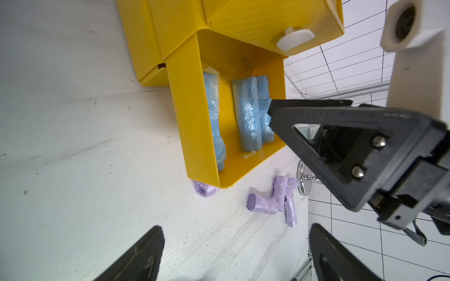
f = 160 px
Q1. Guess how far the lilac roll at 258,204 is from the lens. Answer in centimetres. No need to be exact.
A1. Relative to the camera, the lilac roll at 258,204 sits at a depth of 38 centimetres.

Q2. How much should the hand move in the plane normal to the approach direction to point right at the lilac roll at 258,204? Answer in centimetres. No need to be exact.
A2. The sideways and vertical offset from the gripper's axis to the lilac roll at 258,204 is 6 centimetres right and 21 centimetres down.

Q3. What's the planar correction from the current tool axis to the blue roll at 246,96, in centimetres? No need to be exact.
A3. The planar move that aligns the end effector with the blue roll at 246,96 is 2 centimetres right and 4 centimetres up.

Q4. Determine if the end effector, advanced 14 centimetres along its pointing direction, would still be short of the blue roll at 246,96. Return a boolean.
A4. True

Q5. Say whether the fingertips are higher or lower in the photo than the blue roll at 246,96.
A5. The fingertips are lower in the photo.

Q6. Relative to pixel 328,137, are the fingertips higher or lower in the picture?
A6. The fingertips are lower in the picture.

